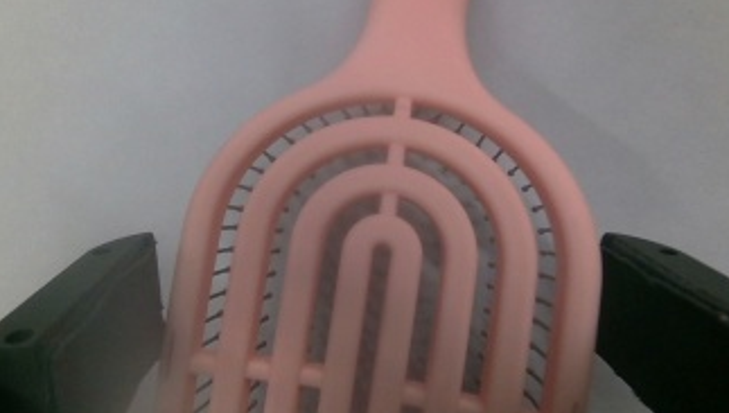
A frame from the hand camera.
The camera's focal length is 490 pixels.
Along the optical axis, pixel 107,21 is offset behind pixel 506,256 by 4 cm.
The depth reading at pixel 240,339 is 8 cm.
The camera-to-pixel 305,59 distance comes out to 12 cm.
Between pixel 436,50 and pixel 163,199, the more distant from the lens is pixel 163,199.
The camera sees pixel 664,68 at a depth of 12 cm.
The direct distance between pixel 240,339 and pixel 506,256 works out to 5 cm.
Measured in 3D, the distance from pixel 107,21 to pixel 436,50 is 9 cm.
